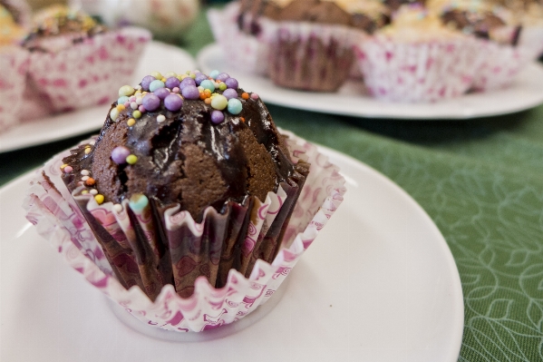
Q1. Give me the range from the camera to the chocolate cupcake @ (185, 202). In inches, please. Roughly is fine. Reply in plain English.
A1. The chocolate cupcake @ (185, 202) sits about 6 in away.

Q2. Width of the chocolate cupcake @ (185, 202) please. In inches, please. Roughly is fine. Reply in plain English.
A2. Something like 3 in.

Q3. Longest visible extent of the cupcake top @ (184, 145) (inches)? Roughly is fine. Reply in plain English.
A3. around 2 in

Q4. i need the depth for the cupcake top @ (184, 145)
In inches, please. Roughly is fine. Reply in plain English.
A4. Depth: 6 in.

